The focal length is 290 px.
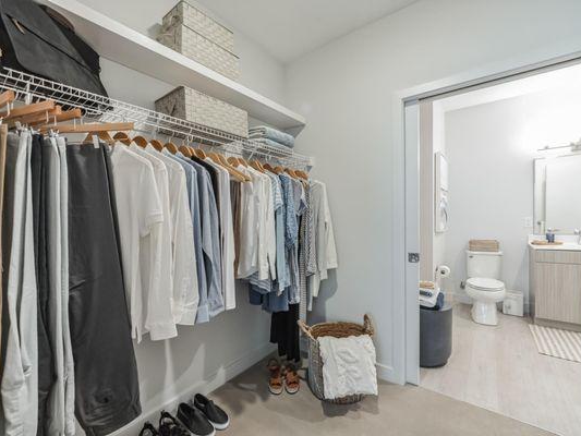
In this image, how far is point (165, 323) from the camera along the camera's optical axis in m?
1.09

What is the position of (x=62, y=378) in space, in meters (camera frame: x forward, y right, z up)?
(0.86, -0.69, -0.49)

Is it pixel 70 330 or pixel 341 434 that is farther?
pixel 341 434

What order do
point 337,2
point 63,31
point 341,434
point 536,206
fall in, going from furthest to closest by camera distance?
point 536,206 → point 337,2 → point 341,434 → point 63,31

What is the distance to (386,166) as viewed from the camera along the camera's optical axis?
6.57 ft

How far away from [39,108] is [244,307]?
5.65ft

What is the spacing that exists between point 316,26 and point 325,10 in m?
0.17

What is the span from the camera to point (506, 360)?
2.34m

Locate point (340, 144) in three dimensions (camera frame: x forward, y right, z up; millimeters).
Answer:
(2212, 388, 570)

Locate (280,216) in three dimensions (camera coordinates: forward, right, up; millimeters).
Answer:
(1724, -60, 10)

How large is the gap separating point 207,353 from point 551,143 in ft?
13.6

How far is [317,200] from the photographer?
7.04ft

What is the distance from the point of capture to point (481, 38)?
1.66 meters

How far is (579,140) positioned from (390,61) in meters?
2.64

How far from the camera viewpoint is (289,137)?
2174mm

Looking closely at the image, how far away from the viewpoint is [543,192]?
10.8 ft

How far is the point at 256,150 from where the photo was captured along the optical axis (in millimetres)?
2058

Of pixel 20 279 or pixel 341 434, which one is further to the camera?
pixel 341 434

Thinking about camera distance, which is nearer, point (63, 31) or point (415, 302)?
point (63, 31)

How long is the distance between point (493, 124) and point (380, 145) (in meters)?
2.55

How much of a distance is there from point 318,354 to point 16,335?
148cm

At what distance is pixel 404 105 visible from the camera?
1971 millimetres

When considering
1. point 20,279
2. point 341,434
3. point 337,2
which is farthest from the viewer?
point 337,2
